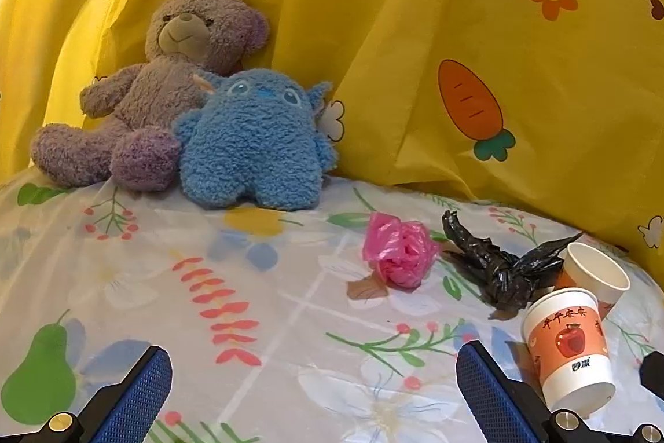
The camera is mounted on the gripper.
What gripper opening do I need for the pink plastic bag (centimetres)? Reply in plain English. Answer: Maybe 5.5 centimeters.
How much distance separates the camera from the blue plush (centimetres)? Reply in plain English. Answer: I'd say 37.3 centimeters.
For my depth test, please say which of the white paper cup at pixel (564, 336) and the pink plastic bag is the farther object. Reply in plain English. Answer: the pink plastic bag
